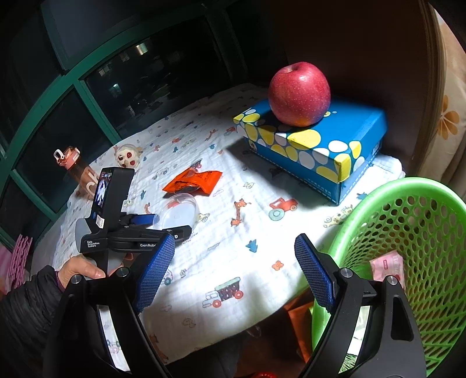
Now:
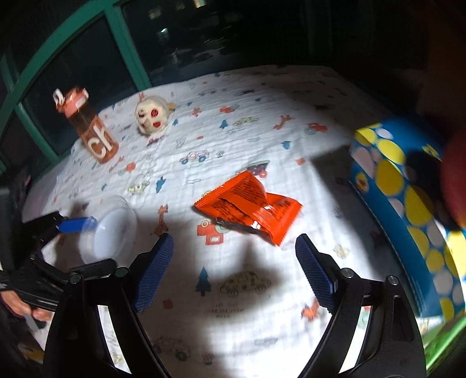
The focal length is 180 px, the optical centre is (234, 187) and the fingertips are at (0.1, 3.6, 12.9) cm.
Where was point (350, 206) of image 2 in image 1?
[252, 161]
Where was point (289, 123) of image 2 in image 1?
[214, 134]
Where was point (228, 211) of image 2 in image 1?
[178, 185]
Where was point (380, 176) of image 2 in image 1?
[248, 133]
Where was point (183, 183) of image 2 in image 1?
[156, 188]
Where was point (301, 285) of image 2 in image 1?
[227, 209]
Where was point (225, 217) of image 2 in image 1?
[178, 188]
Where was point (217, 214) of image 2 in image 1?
[174, 189]
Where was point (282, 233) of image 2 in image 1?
[210, 187]
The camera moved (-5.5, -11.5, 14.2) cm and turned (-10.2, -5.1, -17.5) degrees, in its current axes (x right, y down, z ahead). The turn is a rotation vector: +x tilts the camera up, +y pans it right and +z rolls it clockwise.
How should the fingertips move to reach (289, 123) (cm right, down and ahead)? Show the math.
In image 1: (214, 134)
Lens distortion: too large to triangulate
Depth ≈ 30.6 cm
Right of the camera ≈ 10.1 cm
Down from the camera ≈ -11.9 cm
From the fingertips = (right, down, depth) - fingertips = (10.1, -11.9, 30.6) - (0.1, 3.6, 12.9) = (10.0, -15.5, 17.7) cm
Between the fingers? no
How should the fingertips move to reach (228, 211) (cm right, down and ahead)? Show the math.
In image 1: (178, 185)
Lens distortion: small
Corrected for the turn = (178, 185) rotated by (10.2, 5.1, 17.5) degrees = (202, 139)
Shift in y = 139 - 211 = -72 px
Pixels from centre = 139 - 187 = -48 px
Depth = (focal length · move down - pixels from centre · move ahead) / shift = (180 · (-11.5) - (-48) · 14.2) / (-72) = (-2070 - (-681.6)) / (-72) = -1388.4 / (-72) = 19.3 cm
Right of the camera = (x - centre x) · depth / focal length = (228 - 234) · 19.3 / 180 = -0.6 cm
Down from the camera = (y - centre y) · depth / focal length = (211 - 187) · 19.3 / 180 = 2.6 cm
From the fingertips = (right, down, depth) - fingertips = (-0.6, 2.6, 19.3) - (0.1, 3.6, 12.9) = (-0.7, -1.0, 6.4) cm
Between the fingers? no
